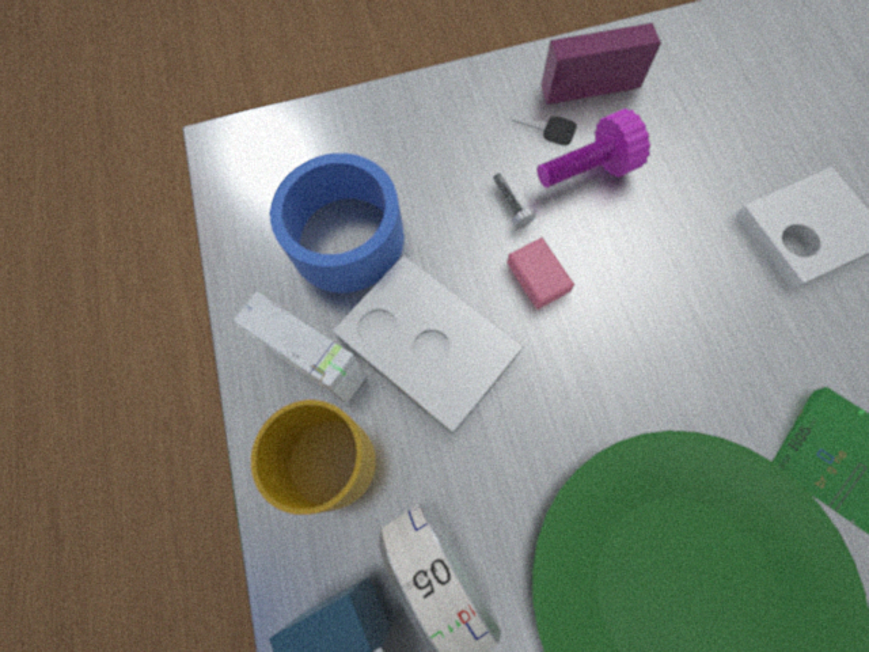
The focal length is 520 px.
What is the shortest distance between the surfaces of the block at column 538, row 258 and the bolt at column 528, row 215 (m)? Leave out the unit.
0.02
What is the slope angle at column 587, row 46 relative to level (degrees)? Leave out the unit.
1
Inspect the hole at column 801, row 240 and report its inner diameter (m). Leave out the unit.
0.03
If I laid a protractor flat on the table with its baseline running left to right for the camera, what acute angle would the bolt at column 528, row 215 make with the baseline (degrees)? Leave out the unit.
63
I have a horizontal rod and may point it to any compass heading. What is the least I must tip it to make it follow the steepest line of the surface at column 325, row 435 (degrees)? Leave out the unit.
0
